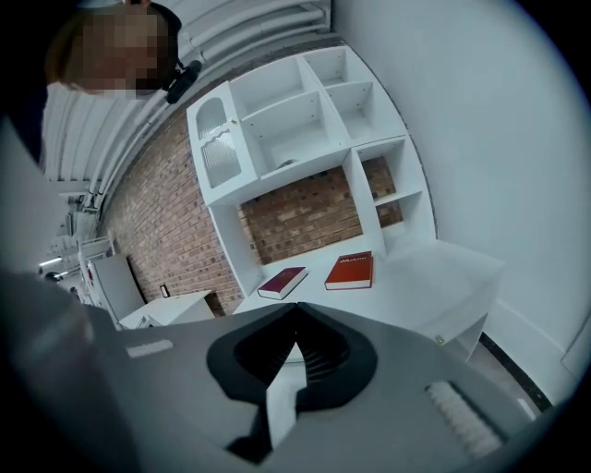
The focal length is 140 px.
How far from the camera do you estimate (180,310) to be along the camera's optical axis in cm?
71.7

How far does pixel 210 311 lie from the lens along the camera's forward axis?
90.9cm

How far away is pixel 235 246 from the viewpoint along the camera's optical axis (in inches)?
27.45

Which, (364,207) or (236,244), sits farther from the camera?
(236,244)

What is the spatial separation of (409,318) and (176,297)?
5.725 feet

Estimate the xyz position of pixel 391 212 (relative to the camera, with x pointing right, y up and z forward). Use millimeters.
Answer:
(589, 126, 788)

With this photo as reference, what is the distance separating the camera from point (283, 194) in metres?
0.84

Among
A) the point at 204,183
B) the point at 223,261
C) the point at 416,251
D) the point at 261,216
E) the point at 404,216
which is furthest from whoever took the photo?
the point at 223,261

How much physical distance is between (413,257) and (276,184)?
0.72 meters

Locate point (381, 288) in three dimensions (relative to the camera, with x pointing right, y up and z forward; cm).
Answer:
(26.2, -17.8, 38.9)

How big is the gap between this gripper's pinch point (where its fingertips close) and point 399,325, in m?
0.31

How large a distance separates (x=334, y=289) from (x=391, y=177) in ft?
2.47

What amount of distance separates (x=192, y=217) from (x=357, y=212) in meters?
1.19

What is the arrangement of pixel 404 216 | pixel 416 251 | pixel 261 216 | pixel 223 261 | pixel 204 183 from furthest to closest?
pixel 223 261
pixel 261 216
pixel 404 216
pixel 204 183
pixel 416 251

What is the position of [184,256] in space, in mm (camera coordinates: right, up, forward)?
(-1008, -207, 1013)

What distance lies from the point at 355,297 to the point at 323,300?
110 millimetres

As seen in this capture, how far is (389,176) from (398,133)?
33.3 centimetres

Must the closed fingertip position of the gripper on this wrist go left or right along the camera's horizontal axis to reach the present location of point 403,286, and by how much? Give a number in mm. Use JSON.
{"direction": "right", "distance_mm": 322}

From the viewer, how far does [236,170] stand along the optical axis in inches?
21.46

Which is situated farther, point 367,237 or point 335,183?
point 335,183

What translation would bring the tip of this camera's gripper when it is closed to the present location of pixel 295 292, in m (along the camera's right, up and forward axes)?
(-0.011, -0.202, 0.462)

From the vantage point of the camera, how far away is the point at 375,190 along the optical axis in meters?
0.77

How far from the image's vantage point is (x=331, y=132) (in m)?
0.58

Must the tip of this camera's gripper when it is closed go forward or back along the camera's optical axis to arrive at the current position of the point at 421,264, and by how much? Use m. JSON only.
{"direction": "forward", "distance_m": 0.294}

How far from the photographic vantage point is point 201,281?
1026 mm

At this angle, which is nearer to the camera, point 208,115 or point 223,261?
point 208,115

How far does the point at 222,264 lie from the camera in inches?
38.32
